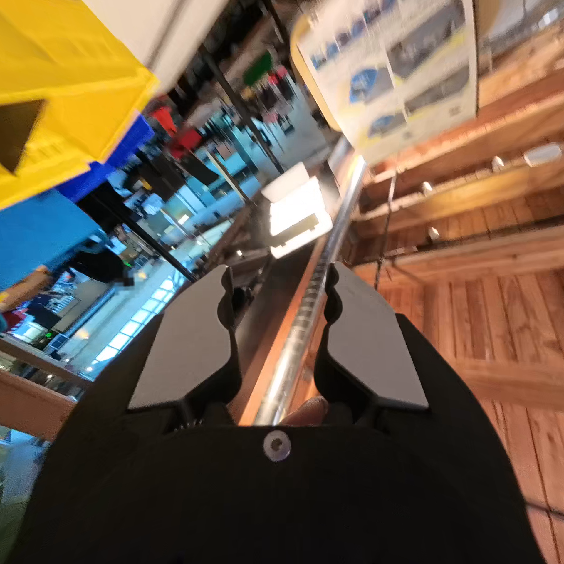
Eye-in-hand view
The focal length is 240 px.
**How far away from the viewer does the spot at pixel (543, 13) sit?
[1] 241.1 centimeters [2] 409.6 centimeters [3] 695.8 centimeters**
2

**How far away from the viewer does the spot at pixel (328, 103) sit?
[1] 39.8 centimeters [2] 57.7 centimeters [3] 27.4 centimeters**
2

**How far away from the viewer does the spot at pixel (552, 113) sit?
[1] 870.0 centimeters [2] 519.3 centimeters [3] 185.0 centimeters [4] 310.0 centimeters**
4

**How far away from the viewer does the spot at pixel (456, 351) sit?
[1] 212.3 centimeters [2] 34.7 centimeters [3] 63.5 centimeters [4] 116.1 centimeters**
1

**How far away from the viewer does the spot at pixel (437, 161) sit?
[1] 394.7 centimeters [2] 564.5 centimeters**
1

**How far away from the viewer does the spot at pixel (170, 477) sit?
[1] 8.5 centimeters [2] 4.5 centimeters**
2

